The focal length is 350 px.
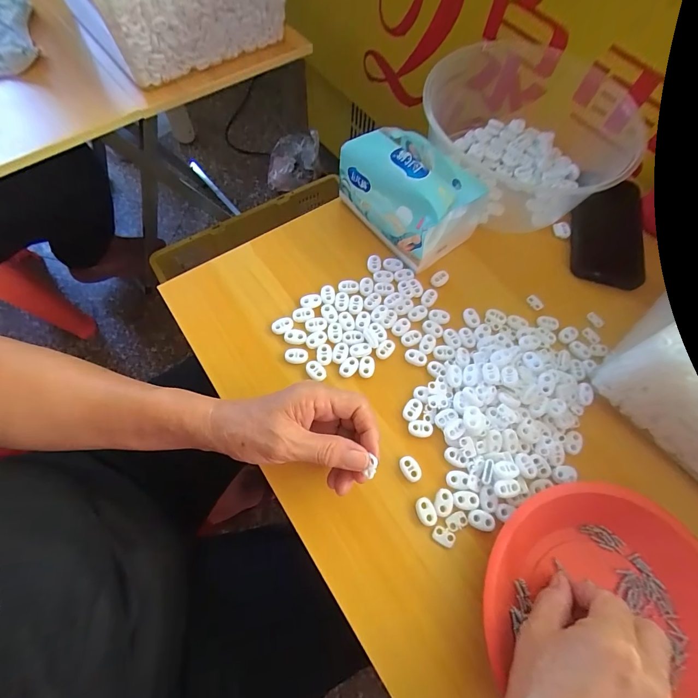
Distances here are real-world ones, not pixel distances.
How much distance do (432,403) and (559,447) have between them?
0.391 feet

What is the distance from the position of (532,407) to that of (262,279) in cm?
30.3

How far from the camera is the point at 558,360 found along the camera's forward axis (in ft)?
1.165

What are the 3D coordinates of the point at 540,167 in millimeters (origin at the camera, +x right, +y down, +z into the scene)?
(245, -232, 442)

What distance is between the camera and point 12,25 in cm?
51.4

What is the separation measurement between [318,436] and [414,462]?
4.08 inches

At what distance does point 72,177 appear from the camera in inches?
26.71

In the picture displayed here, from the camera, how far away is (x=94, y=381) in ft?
0.935

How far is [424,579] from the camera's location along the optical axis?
0.284 metres

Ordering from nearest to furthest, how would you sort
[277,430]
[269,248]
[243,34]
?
[277,430]
[269,248]
[243,34]

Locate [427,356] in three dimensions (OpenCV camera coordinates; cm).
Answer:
(8.0, 0.7, 35.1)

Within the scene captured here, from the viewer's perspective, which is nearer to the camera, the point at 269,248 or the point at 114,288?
the point at 269,248

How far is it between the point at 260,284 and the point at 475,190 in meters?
0.241

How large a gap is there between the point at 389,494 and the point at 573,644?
0.147m

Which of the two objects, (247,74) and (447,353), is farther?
(247,74)

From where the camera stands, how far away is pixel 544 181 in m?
0.437

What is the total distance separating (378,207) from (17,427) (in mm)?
381

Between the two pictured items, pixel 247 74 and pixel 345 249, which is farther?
pixel 247 74

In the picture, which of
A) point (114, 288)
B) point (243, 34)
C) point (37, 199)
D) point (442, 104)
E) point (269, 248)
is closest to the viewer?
point (269, 248)

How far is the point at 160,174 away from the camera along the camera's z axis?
0.703 meters

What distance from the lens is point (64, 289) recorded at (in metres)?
0.937

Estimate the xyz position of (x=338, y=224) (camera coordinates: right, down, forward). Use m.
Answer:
(-0.013, -0.147, 0.410)

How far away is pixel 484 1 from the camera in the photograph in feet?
1.735
